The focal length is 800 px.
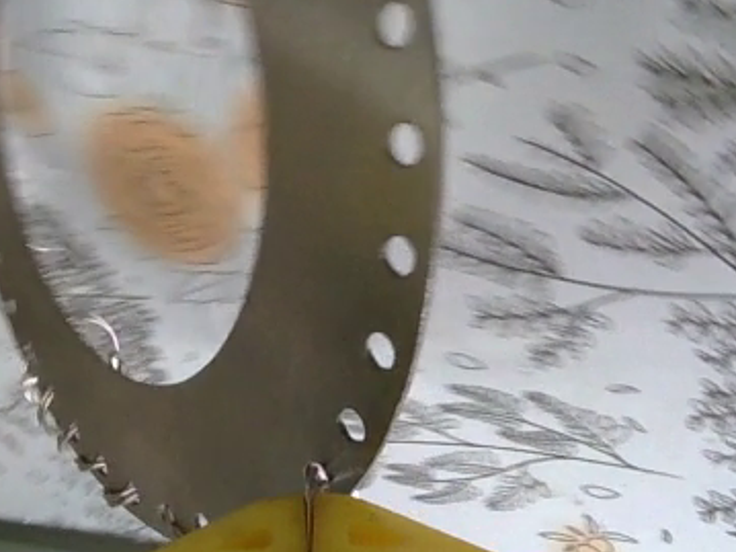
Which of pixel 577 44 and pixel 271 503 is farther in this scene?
pixel 577 44

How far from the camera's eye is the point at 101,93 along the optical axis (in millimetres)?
163

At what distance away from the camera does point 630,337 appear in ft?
0.458

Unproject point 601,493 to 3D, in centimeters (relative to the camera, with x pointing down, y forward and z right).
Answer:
(4.2, 16.2, 4.5)

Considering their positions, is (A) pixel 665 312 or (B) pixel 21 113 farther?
(B) pixel 21 113

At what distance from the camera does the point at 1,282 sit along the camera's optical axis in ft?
0.709

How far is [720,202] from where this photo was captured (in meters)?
0.120

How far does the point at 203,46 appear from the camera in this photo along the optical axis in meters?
0.145

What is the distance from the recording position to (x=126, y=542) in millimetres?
272

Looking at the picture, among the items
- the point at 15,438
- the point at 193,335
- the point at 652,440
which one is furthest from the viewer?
the point at 15,438

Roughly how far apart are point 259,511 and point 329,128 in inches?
2.97

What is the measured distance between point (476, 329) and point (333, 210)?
0.035 m

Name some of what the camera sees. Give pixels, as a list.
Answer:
- keyring (335, 150)

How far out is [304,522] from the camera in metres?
0.083

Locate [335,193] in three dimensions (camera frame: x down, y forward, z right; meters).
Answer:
(-0.015, 0.147, -0.006)

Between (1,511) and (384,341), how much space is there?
0.228 m

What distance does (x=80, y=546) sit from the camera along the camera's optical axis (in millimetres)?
293
